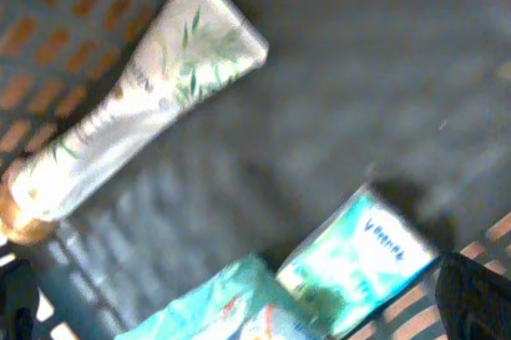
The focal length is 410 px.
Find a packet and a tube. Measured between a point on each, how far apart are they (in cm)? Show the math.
Packet: at (362, 257), depth ≈ 23.0 cm
Tube: at (202, 47), depth ≈ 24.4 cm
Difference across the image ≈ 15.3 cm
Depth difference = 24.4 − 23.0 = 1.4 cm
Distance = √(difference across the image² + depth difference²) = √(15.3² + 1.4²) = 15.4 cm
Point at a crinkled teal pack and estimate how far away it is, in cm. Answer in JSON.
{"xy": [193, 325], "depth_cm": 24.9}
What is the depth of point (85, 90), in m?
0.271
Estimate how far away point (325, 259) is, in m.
0.238
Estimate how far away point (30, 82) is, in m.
0.230
